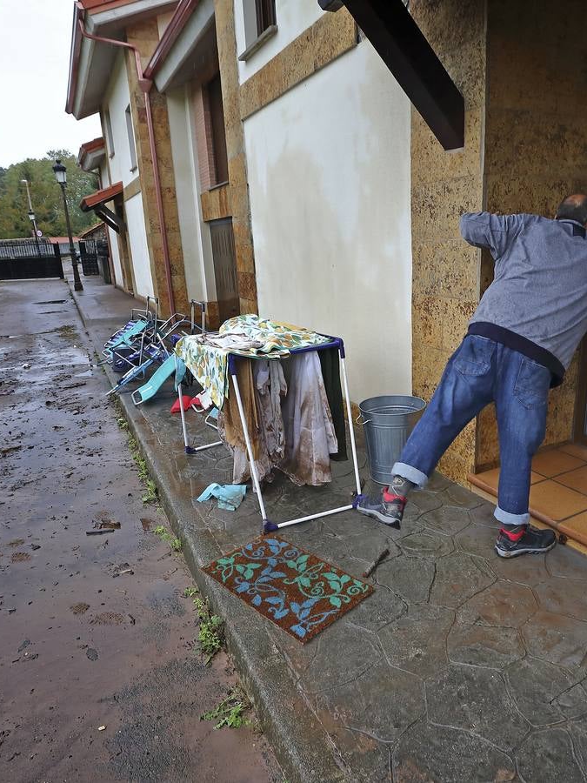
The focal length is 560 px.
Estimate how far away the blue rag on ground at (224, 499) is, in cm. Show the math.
Edge pixels: (203, 490), (243, 500)
Real span ~ 29.2 cm
Apparent span = sqrt((243 - 203)**2 + (500 - 490)**2) = 41 px
Distance = focal length * real span / apparent span = 560 * 29.2 / 41 = 398.8 cm
